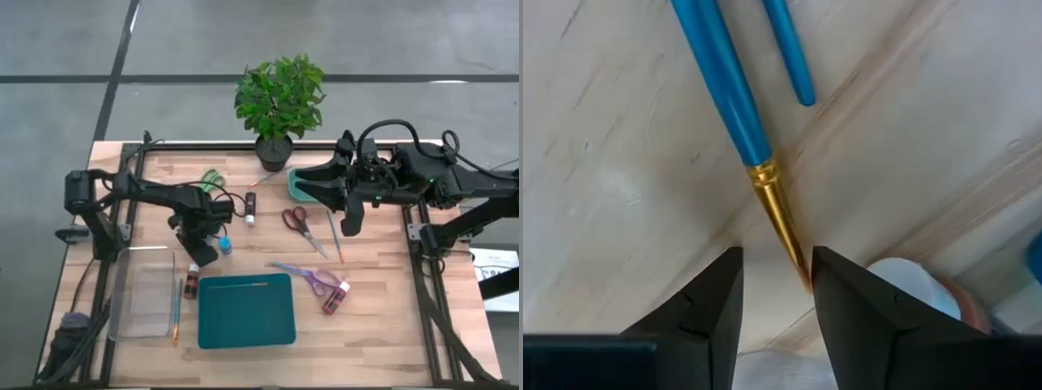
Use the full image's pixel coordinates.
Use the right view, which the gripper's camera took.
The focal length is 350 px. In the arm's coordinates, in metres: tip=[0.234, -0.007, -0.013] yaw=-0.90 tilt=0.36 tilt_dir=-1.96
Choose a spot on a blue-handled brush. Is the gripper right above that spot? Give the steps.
Blue-handled brush: pixel (734, 104)
Going straight down, the gripper lands at: (779, 257)
Offset right in the image ≈ -0.014 m
Offset up in the image ≈ 0.053 m
Image right, in the arm's axes = (cos(yaw), sin(yaw)) = (cos(-0.90), sin(-0.90)) = (0.622, -0.783)
Image up, in the arm's axes = (-sin(yaw), cos(yaw)) = (0.783, 0.622)
Move = offset right × image right + offset up × image up = -0.014 × (0.622, -0.783) + 0.053 × (0.783, 0.622) = (0.033, 0.044) m
New position = tip + move = (0.234, -0.007) + (0.033, 0.044) = (0.267, 0.037) m
Distance to move = √(0.033² + 0.044²) = 0.055 m
Lined up (within 0.02 m)? 0.055 ≥ 0.02, so no
